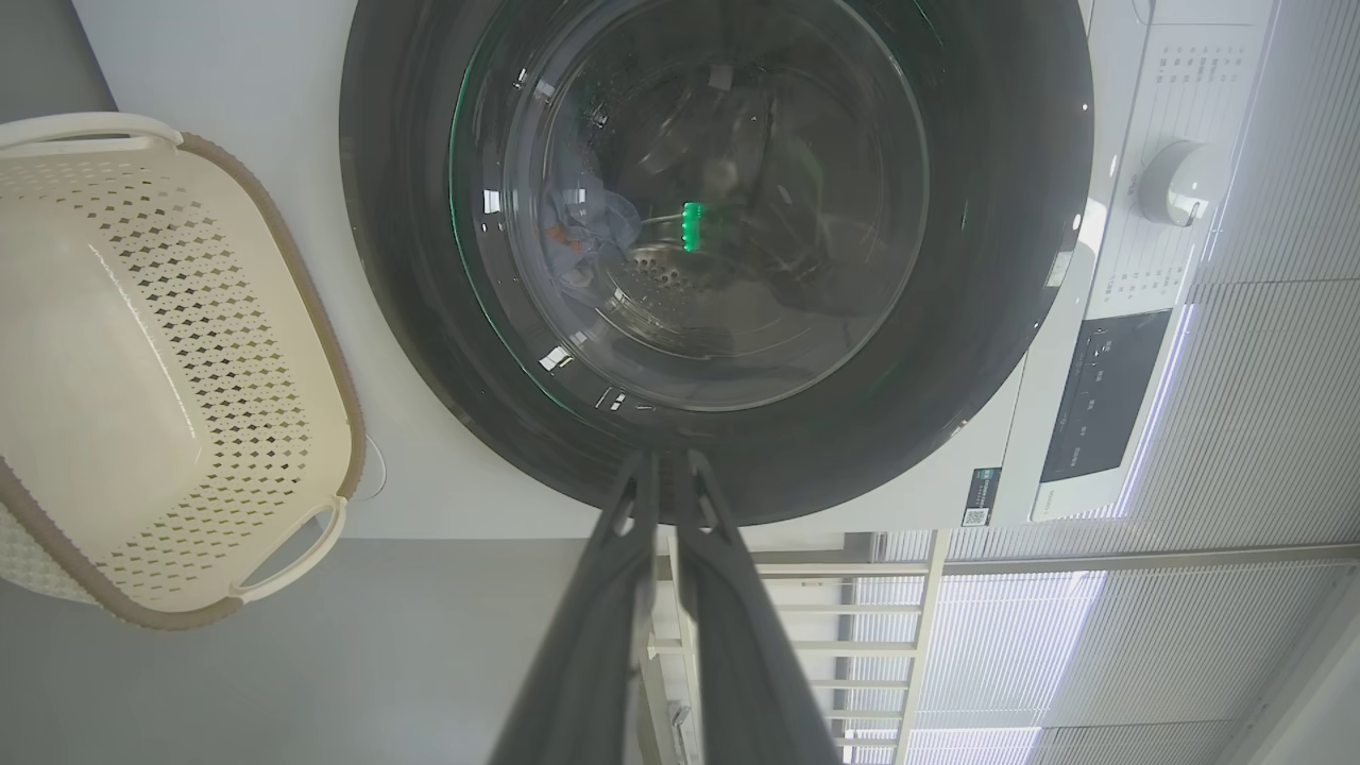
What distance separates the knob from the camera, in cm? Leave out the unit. 36.2
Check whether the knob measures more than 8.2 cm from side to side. No.
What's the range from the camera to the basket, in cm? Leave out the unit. 44.3
